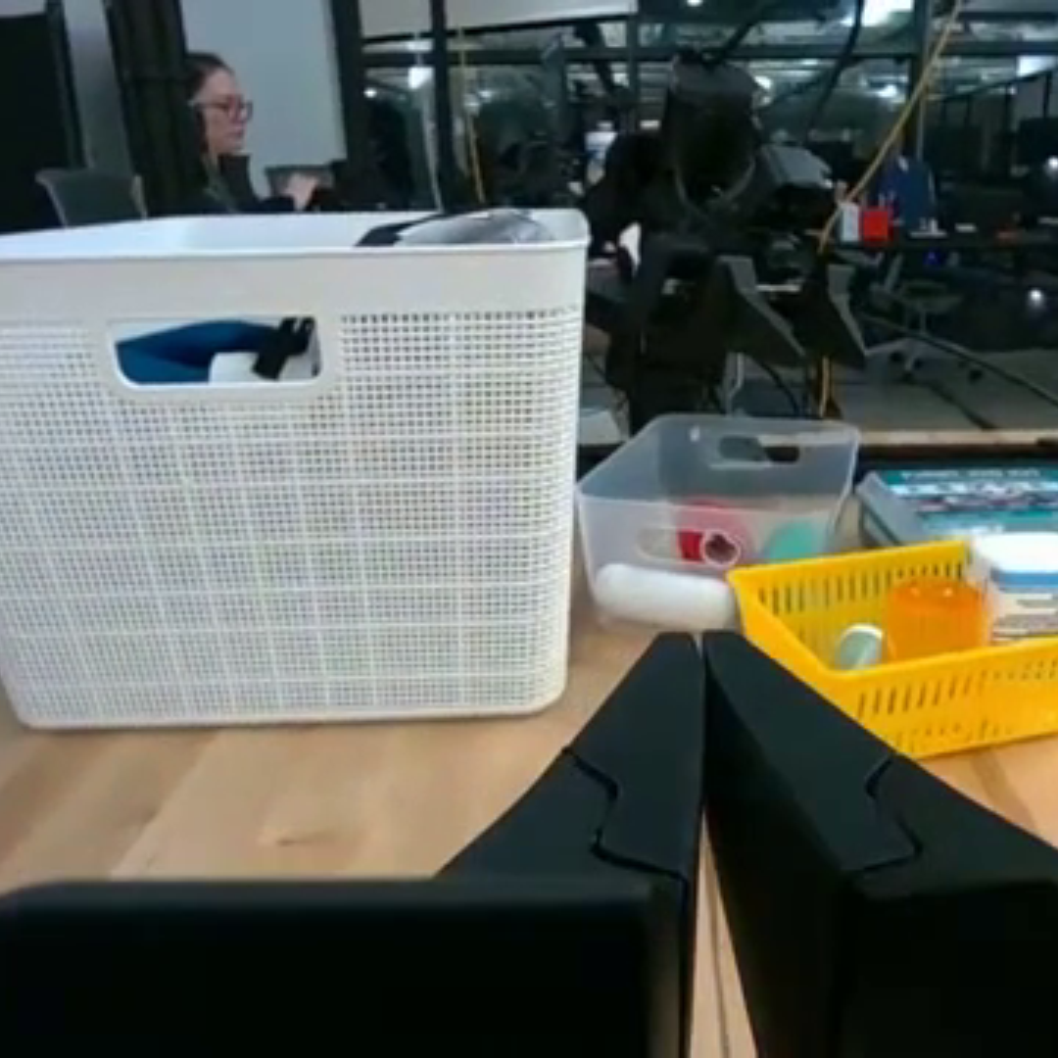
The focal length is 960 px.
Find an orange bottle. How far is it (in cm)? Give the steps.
Location: (933, 621)
Edges: (886, 620), (980, 620)
Size in the image = 980 - 886 = 94 px
Real size ≈ 4.3 cm
Distance from the camera = focal length × real size / size in the image = 960 × 4.3 / 94 = 43.9 cm
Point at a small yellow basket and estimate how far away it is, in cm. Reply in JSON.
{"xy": [991, 695], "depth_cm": 40.7}
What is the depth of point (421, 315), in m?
0.370
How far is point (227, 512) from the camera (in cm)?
39.9
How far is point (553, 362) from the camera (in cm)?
38.5
